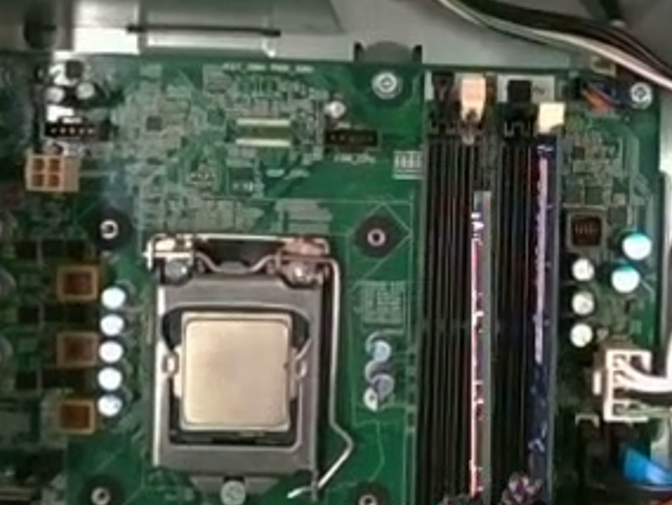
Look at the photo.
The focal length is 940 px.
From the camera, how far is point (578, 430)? ~25.7 centimetres.
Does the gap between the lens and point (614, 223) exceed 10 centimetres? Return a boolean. True
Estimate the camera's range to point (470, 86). ~24.2 centimetres.
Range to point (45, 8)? ~24.9 centimetres.
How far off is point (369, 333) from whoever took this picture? ~26.8 centimetres.
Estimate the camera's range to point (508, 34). ~25.6 centimetres.
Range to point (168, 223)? ~26.9 centimetres.
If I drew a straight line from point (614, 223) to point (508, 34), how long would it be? ~6.1 centimetres.
